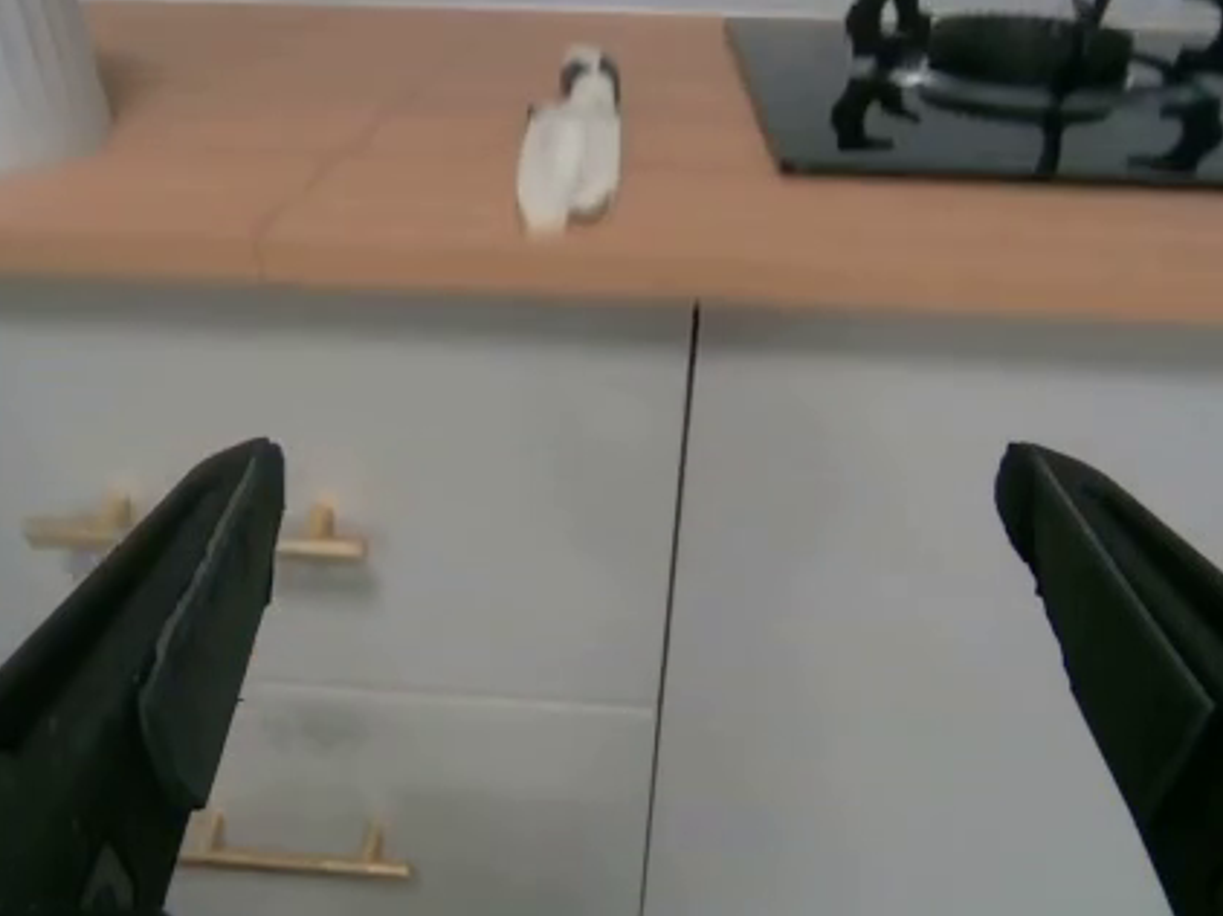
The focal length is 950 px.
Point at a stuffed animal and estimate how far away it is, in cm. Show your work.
Location: (569, 149)
Endpoints: (523, 140), (621, 140)
Size in pixels = 621 - 523 = 98 px
Physical size ≈ 4.0 cm
Distance from the camera = focal length * physical size / size in pixels = 950 * 4.0 / 98 = 38.8 cm
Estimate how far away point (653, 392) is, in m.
0.345
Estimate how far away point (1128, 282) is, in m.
0.304
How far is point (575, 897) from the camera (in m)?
0.569
